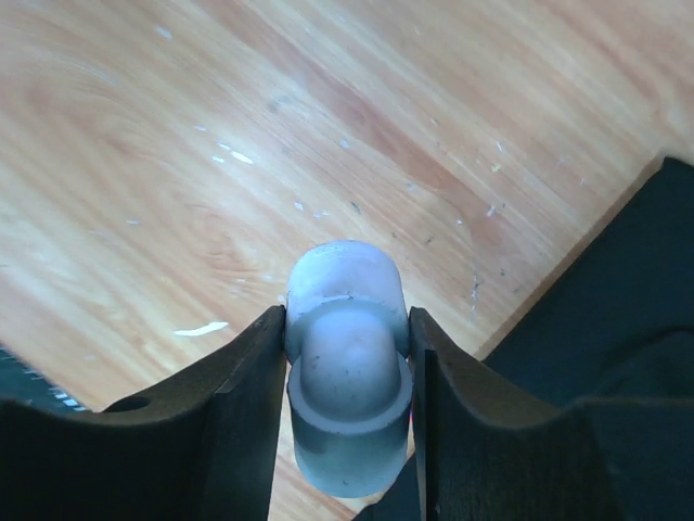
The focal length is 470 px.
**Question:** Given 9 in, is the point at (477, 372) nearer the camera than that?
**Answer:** yes

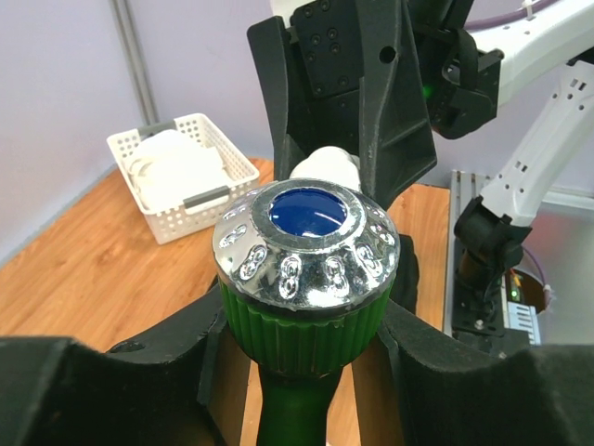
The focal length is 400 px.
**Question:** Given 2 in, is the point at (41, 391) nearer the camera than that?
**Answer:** yes

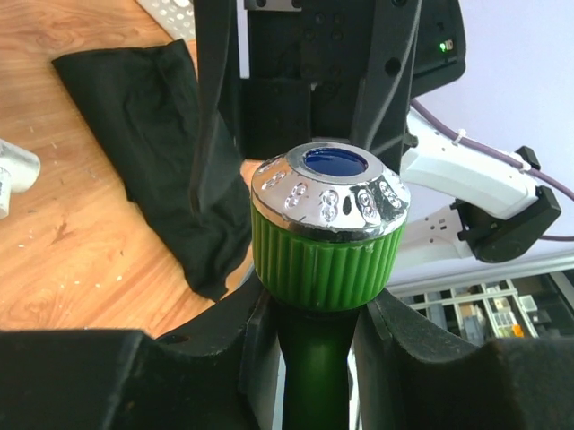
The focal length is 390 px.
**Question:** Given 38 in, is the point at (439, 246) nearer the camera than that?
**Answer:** yes

